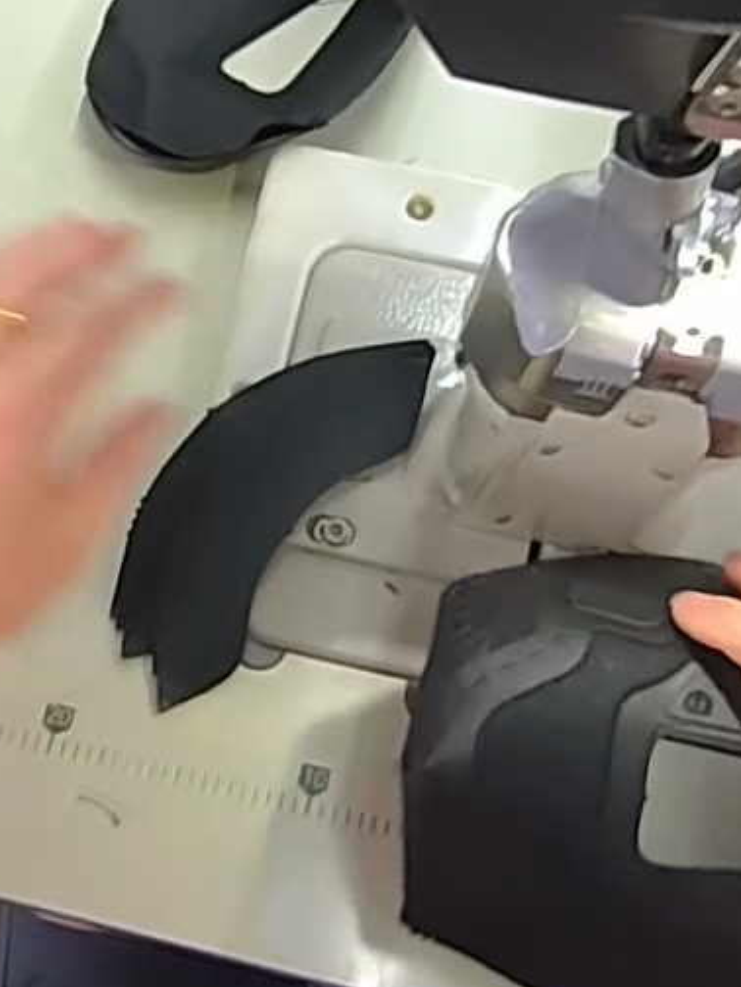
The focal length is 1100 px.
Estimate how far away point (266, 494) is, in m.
0.43
